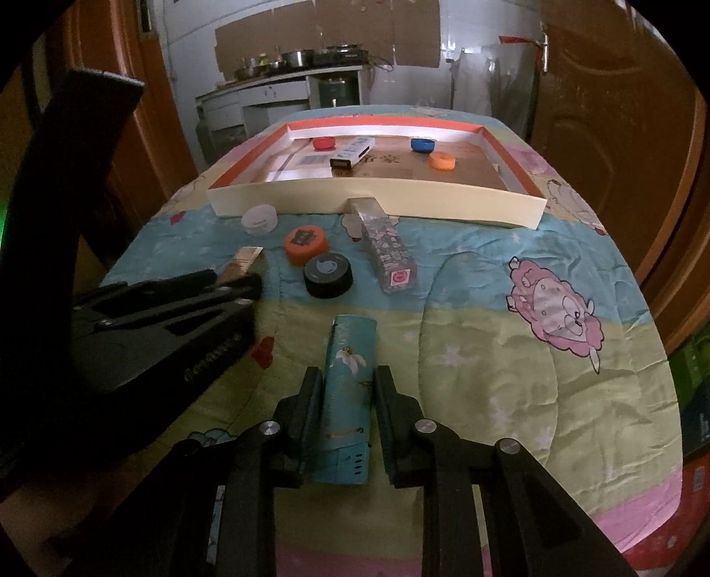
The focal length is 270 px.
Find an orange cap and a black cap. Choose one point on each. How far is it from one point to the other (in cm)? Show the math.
Orange cap: pixel (306, 241), depth ~ 17.9 cm
Black cap: pixel (326, 273), depth ~ 15.9 cm
Offset in the image plane ~ 2.9 cm
Depth offset = 17.9 - 15.9 = 2.0 cm
Distance = sqrt(offset in the image plane**2 + depth offset**2) = sqrt(2.9**2 + 2.0**2) = 3.5 cm
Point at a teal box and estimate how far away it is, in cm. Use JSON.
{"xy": [338, 459], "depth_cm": 9.6}
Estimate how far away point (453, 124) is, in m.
0.310
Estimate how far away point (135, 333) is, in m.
0.064
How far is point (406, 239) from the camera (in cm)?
18.8
